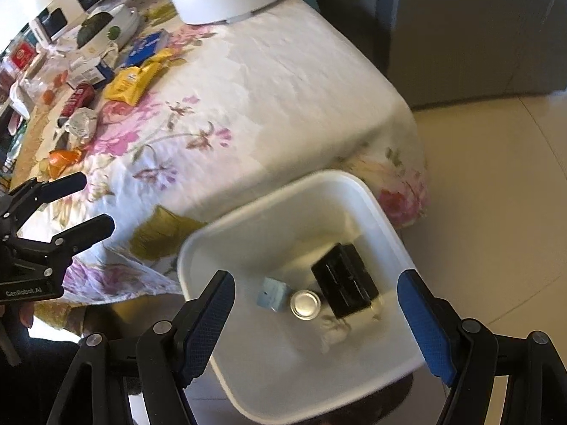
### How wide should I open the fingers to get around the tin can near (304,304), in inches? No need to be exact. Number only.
2

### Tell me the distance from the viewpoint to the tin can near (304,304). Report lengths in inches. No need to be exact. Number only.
16

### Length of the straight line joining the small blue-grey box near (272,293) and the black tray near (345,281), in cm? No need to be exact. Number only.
11

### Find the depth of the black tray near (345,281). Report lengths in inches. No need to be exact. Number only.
16

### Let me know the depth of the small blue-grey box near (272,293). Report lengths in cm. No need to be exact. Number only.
37

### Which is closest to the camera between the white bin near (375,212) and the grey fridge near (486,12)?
white bin

